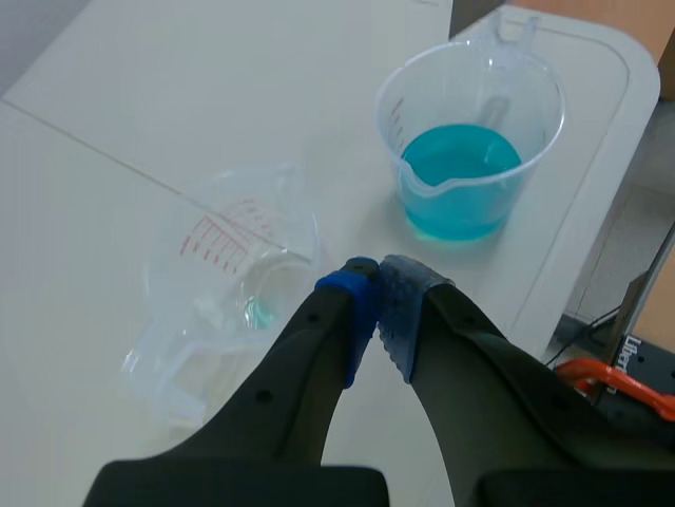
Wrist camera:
How much distance lies between point <543, 352> and point <399, 468>, point to point, in metres? Just the number. Answer: 0.106
Identify the one closer to the camera: point <399, 468> or point <57, 185>. Answer: point <399, 468>
At what distance from the camera does point <527, 216> appear, in metres? Just the number. Answer: 0.270
Distance of point <334, 279> from the lens, in metres? Just the number. Answer: 0.111
If I'm looking through this camera, how far away is point <660, 165>, in metres? Just the number. Answer: 1.187
what depth is point <353, 413> at
Answer in metres. Just the number. Answer: 0.248
